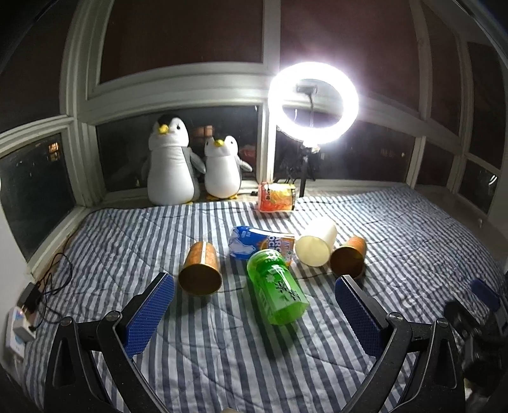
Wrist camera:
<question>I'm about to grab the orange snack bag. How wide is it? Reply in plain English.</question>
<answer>roughly 10.2 cm</answer>
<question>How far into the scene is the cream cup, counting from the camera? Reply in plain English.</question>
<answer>It's about 34.8 cm away.</answer>
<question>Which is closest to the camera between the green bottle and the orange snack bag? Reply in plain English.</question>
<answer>The green bottle is in front.</answer>
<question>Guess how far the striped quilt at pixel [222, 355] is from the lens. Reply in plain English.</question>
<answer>About 21.2 cm.</answer>
